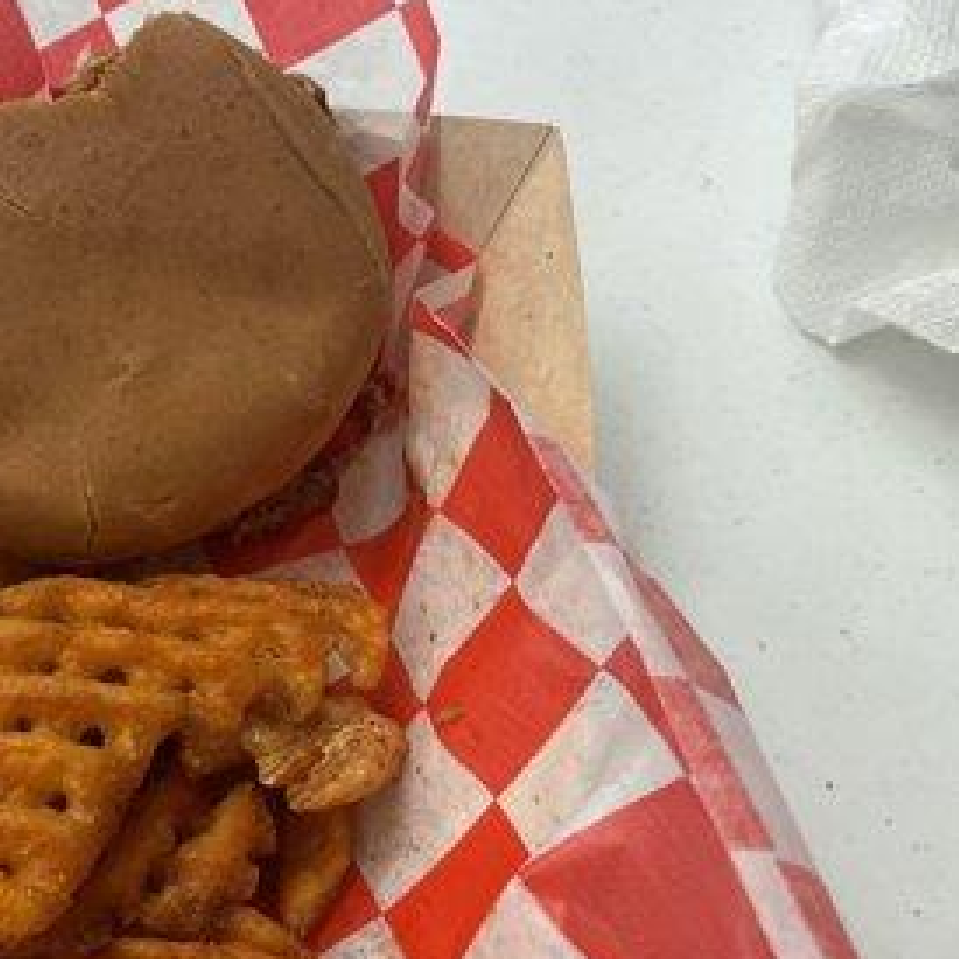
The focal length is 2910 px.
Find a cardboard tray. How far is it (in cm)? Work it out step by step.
Position in the image: (523, 267)
Opposite edges: (484, 120), (582, 467)
Size in pixels = √((582 − 484)² + (467 − 120)²) = 361 px
Real size ≈ 7.2 cm
Depth = focal length × real size / size in pixels = 2910 × 7.2 / 361 = 58.0 cm
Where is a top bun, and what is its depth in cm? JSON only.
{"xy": [106, 295], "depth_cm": 55.3}
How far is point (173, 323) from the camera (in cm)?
55.5
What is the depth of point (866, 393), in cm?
62.4
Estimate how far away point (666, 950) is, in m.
0.488
